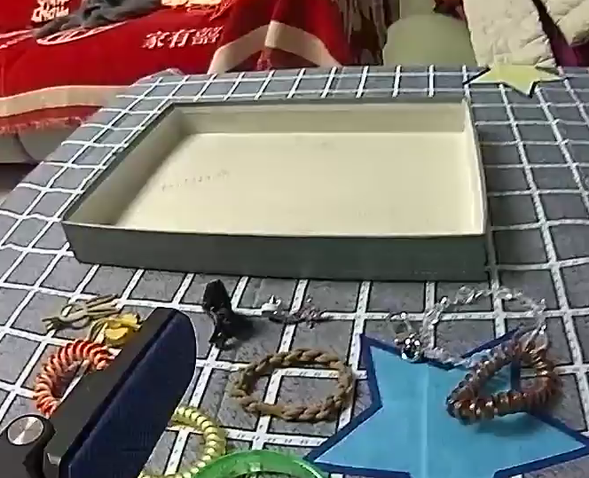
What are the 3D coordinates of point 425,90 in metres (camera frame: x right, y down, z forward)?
(0.141, -0.162, 0.567)

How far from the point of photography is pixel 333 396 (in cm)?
26.1

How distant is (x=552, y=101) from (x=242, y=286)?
384 mm

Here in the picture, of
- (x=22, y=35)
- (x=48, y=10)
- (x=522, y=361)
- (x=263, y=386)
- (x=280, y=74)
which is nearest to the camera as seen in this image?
(x=522, y=361)

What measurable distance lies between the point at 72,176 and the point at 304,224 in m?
0.257

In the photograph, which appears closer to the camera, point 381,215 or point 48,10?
point 381,215

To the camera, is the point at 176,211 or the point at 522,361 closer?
the point at 522,361

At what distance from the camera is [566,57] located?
28.55 inches

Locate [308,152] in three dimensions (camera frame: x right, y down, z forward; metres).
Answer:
(0.012, -0.075, 0.475)

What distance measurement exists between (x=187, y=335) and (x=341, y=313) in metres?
0.214

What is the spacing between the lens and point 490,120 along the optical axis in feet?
1.609

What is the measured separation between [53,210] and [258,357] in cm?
26.6

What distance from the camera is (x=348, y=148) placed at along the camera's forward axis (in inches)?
18.66

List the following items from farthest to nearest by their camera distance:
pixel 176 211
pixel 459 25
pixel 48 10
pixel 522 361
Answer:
1. pixel 48 10
2. pixel 459 25
3. pixel 176 211
4. pixel 522 361

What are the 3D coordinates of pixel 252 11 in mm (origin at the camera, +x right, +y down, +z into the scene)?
(-104, -470, 1084)

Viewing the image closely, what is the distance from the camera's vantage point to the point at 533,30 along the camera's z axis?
73.4 centimetres

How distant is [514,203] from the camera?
0.375 m

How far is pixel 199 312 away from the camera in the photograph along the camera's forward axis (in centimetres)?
33.3

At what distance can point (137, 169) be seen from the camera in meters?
0.467

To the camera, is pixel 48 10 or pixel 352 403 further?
pixel 48 10

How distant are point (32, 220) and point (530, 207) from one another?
412 millimetres

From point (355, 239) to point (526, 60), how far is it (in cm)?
59.3

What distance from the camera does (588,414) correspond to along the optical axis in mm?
226
